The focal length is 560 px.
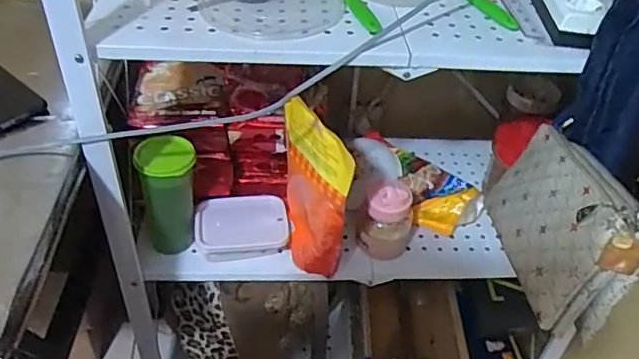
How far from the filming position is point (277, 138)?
2.608ft

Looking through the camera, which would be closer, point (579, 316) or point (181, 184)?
point (579, 316)

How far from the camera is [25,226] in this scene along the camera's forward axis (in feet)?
1.765

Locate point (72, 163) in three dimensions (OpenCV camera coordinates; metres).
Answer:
(-0.277, -0.018, 0.636)

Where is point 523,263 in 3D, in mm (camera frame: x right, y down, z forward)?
(207, 85, 574)

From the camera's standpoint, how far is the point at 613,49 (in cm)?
58.4

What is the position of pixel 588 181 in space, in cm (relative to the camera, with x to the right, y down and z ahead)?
(26.3, 0.2, 54.7)

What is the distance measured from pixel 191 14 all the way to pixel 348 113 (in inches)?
19.05

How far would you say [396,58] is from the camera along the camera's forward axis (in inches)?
22.97

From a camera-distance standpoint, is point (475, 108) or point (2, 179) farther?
point (475, 108)

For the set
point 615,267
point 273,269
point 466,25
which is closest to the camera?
point 615,267

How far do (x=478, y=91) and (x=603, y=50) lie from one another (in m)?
0.401

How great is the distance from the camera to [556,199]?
571 millimetres

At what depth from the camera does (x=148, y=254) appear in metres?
0.833

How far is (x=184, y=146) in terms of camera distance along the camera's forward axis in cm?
75.8

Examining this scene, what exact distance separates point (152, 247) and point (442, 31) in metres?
0.510

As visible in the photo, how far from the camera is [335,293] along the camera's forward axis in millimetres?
1192

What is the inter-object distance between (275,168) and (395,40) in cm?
33.4

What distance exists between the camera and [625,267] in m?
0.496

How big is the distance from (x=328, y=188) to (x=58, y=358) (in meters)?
0.376

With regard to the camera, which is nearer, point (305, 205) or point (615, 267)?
point (615, 267)

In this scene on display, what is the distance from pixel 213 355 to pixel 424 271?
0.389 meters

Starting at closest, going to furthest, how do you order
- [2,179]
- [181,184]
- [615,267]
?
[615,267] < [2,179] < [181,184]
